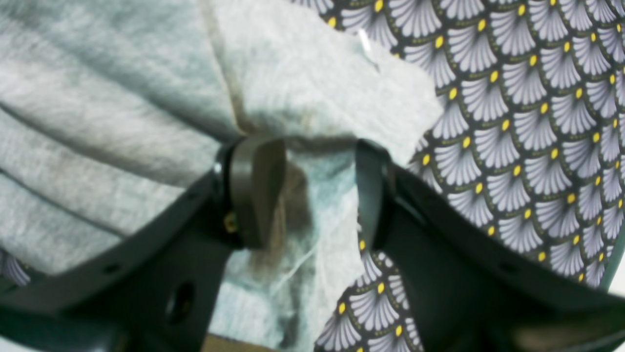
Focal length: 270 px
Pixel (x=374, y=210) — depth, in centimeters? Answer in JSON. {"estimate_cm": 8.9}
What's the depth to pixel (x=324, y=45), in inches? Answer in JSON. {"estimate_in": 4.1}
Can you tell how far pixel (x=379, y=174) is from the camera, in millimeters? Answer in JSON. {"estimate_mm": 86}
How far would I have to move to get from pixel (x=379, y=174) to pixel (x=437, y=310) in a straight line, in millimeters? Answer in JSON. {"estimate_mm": 41}
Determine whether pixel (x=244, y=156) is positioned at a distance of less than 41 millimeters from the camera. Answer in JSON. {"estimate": false}
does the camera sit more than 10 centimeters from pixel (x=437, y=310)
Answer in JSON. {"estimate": false}
